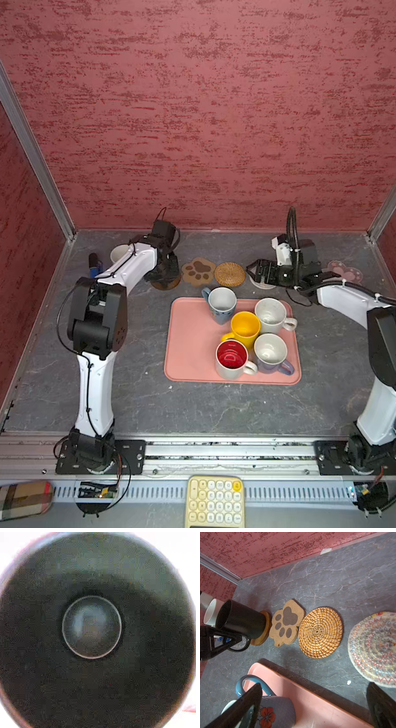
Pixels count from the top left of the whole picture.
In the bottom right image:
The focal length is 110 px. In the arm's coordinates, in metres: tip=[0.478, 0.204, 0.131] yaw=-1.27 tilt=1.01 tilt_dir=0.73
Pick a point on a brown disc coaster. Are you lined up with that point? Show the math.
Brown disc coaster: pixel (266, 632)
Going straight down, the gripper lands at: (348, 684)
Offset right in the picture ≈ -0.220 m
Offset up in the picture ≈ 0.125 m
Picture right, in the arm's axes = (cos(yaw), sin(yaw)) = (cos(-1.27), sin(-1.27)) = (0.296, -0.955)
Picture up, in the arm's axes = (-sin(yaw), cos(yaw)) = (0.955, 0.296)
Move = offset right × picture right + offset up × picture up = -0.220 × (0.296, -0.955) + 0.125 × (0.955, 0.296) = (0.054, 0.247) m
Target = tip + move = (0.478, 0.204) + (0.054, 0.247) = (0.532, 0.451) m
Distance to move = √(0.054² + 0.247²) = 0.253 m
Lined up (within 0.02 m)? 0.253 ≥ 0.02, so no
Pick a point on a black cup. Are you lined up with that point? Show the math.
Black cup: pixel (242, 620)
Going straight down, the gripper lands at: (348, 684)
Offset right in the picture ≈ -0.228 m
Offset up in the picture ≈ 0.137 m
Picture right, in the arm's axes = (cos(yaw), sin(yaw)) = (cos(-1.27), sin(-1.27)) = (0.296, -0.955)
Picture up, in the arm's axes = (-sin(yaw), cos(yaw)) = (0.955, 0.296)
Move = offset right × picture right + offset up × picture up = -0.228 × (0.296, -0.955) + 0.137 × (0.955, 0.296) = (0.063, 0.258) m
Target = tip + move = (0.478, 0.204) + (0.063, 0.258) = (0.541, 0.462) m
Distance to move = √(0.063² + 0.258²) = 0.266 m
Lined up (within 0.02 m)? 0.266 ≥ 0.02, so no
